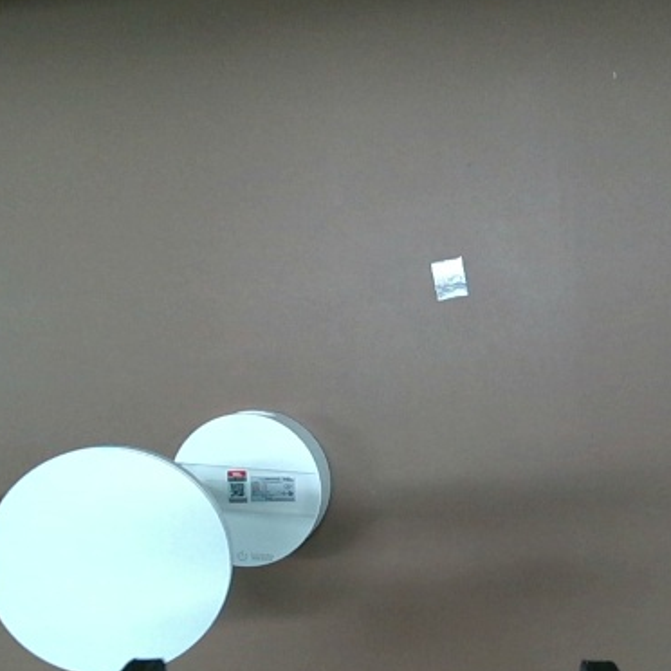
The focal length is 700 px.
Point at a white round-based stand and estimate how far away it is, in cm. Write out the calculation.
Location: (258, 459)
Edges: (227, 417), (299, 544)
Size in the image = √((299 - 227)² + (544 - 417)²) = 146 px
Actual size ≈ 11.1 cm
Depth = focal length · actual size / size in the image = 700 · 11.1 / 146 = 53.2 cm
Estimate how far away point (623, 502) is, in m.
0.543
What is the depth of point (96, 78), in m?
0.541
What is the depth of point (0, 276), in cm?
55.8
